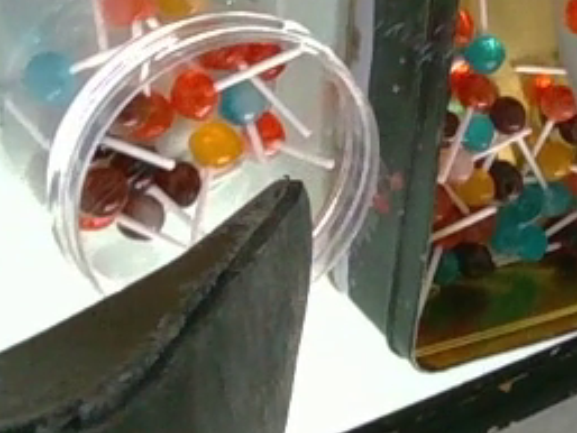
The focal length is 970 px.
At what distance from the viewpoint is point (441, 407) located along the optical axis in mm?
429

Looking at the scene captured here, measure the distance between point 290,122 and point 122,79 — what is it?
92mm

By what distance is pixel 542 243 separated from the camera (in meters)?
0.380

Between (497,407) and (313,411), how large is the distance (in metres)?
0.103

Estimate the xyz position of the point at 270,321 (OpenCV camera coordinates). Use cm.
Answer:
(-0.2, 1.3, 12.4)

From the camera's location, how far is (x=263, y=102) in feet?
0.972

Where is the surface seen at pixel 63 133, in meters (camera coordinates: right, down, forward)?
(-0.050, -0.020, 0.236)

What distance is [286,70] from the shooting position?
0.310 meters

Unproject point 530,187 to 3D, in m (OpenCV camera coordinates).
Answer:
(0.094, -0.011, 0.366)

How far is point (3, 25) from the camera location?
0.269 m

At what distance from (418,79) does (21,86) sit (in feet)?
0.359

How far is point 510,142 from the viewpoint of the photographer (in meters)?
0.354

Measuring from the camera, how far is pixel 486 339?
343mm

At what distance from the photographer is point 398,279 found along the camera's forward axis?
1.017ft

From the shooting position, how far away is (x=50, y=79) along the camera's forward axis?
0.883 ft
